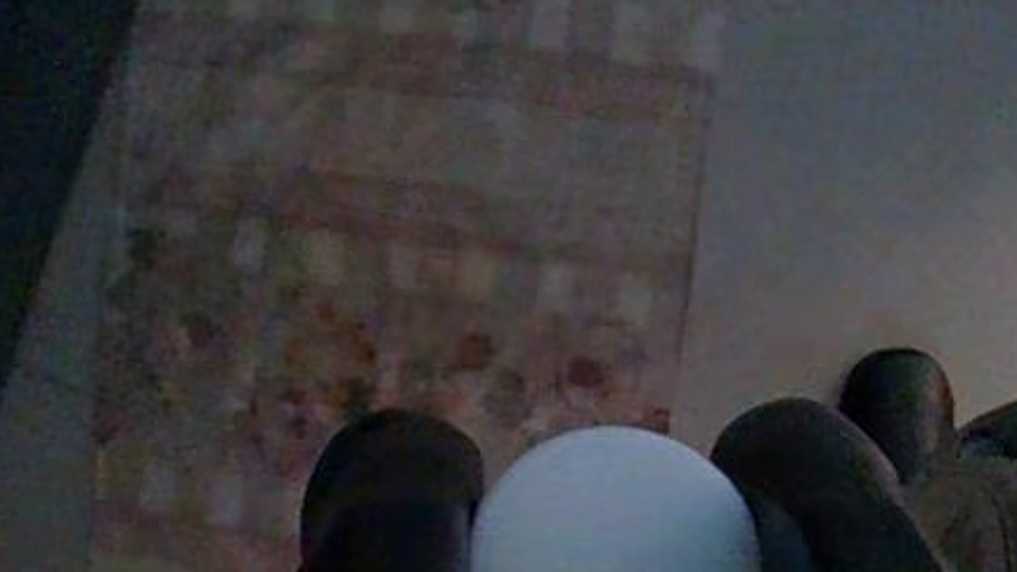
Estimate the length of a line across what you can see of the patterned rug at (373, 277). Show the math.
Actual size: about 40.2 cm
Edges: (109, 261), (685, 296)
Size in the image = sqrt((685 - 109)^2 + (296 - 261)^2) = 577 px
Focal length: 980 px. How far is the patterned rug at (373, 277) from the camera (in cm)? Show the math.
Distance from the camera = focal length * actual size / size in the image = 980 * 40.2 / 577 = 68.3 cm
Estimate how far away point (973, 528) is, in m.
0.325
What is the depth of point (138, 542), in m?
0.703
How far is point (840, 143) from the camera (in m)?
0.609
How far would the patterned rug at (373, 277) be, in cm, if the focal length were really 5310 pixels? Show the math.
Distance from the camera = focal length * actual size / size in the image = 5310 * 40.2 / 577 = 370.0 cm
